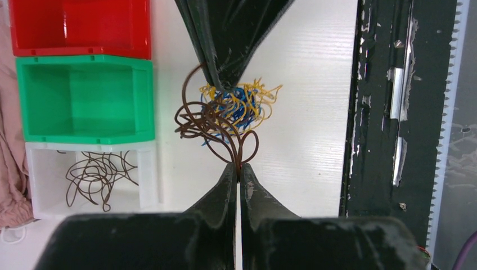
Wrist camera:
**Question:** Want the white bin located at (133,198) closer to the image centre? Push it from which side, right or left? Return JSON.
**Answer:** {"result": "left"}

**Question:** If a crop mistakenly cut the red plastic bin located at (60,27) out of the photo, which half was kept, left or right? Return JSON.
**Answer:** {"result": "right"}

